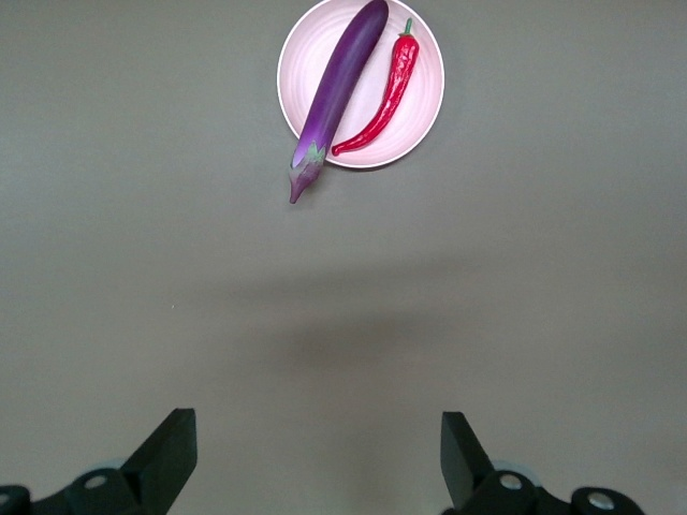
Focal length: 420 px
The 3D distance between the spot at pixel <83, 202> and the eggplant located at <338, 90> comes to 35.9 cm.
The distance between the lens and the spot at pixel <156, 361> is 57.7 cm.
Between the spot at pixel <549, 391> and the spot at pixel <288, 118>, the more distant from the lens is the spot at pixel <549, 391>.
Looking through the camera, the eggplant located at <338, 90> is about 47.2 cm away.
As far as I can tell, the spot at pixel <195, 379> is 58.2 cm from the camera.
